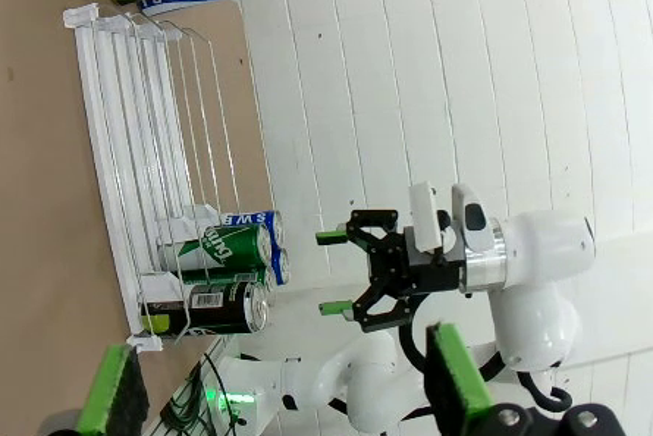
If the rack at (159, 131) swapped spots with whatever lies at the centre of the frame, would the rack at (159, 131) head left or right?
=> Right.
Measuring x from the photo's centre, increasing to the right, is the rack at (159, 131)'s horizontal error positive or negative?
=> Negative.
